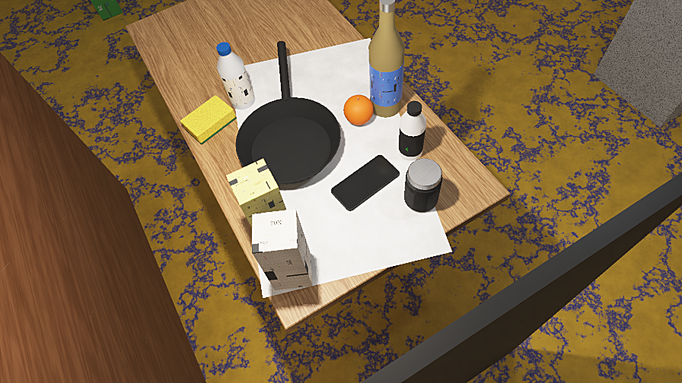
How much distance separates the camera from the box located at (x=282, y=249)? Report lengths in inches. 29.7
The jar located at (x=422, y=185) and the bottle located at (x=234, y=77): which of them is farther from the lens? bottle
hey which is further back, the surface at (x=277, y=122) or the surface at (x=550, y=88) surface at (x=550, y=88)
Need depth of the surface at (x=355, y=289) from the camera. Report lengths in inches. 36.2
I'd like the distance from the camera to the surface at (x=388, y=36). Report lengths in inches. 36.6
